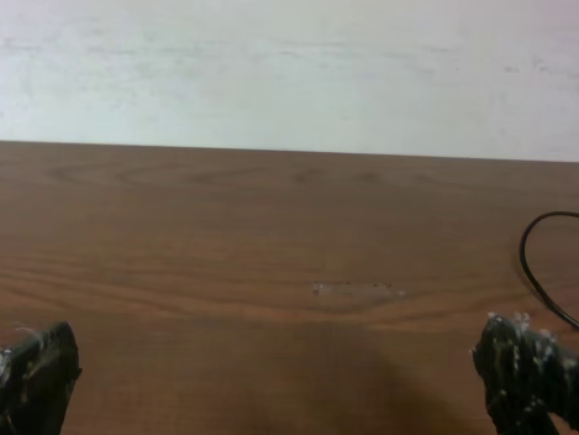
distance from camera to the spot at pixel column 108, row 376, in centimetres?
27.2
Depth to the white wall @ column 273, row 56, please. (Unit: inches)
21.3
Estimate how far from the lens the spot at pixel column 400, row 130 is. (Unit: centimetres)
59.8
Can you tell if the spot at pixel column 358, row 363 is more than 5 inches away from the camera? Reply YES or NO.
YES
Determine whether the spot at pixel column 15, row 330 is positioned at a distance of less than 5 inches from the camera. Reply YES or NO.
NO
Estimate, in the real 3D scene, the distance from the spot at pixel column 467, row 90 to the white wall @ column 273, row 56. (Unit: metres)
0.275
